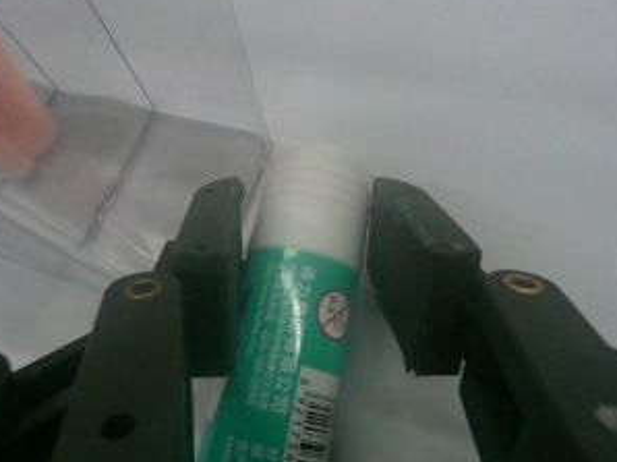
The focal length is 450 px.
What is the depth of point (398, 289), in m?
0.08
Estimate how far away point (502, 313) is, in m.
0.06
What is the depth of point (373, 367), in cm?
10.2
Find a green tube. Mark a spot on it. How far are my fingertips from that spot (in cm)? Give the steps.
Where the fingertips would meet: pixel (310, 245), depth ≈ 11.2 cm
Green tube: pixel (292, 324), depth ≈ 7.7 cm
Ahead = object depth - fingertip depth = 7.7 - 11.2 = -3.5 cm
Right of the fingertips ≈ -0.6 cm
Down from the fingertips ≈ 1.1 cm
Straight-line distance = √(ahead² + right² + down²) = √((-3.5)² + (-0.6)² + 1.1²) = 3.7 cm
